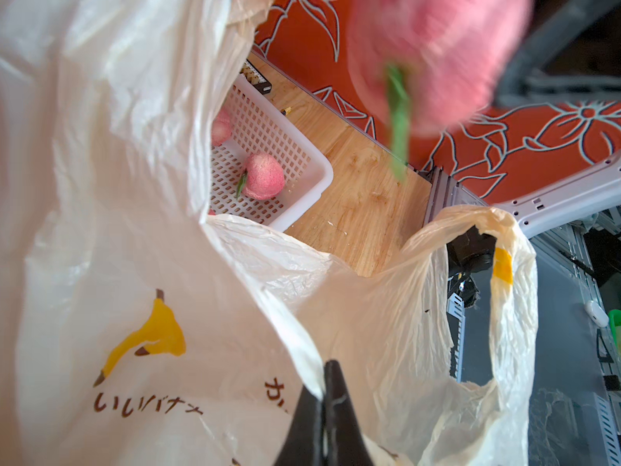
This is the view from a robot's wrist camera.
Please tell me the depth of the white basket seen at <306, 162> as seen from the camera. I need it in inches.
16.2 inches
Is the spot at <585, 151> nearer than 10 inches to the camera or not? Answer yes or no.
No
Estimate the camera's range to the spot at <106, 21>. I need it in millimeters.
82 millimeters
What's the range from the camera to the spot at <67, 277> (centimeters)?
10.6 centimeters
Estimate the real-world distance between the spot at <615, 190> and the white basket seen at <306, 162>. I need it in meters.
0.417 meters
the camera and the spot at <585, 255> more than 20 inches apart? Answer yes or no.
Yes
